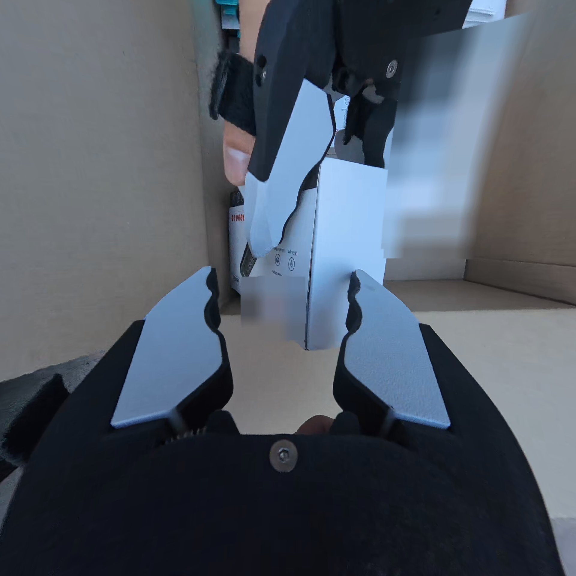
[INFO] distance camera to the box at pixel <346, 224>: 13.4cm
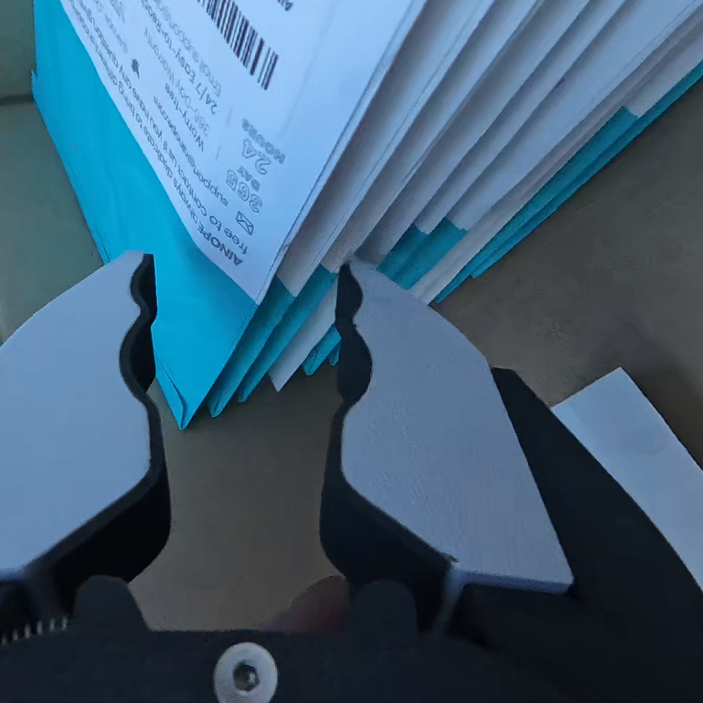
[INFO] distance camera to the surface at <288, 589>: 19.6cm
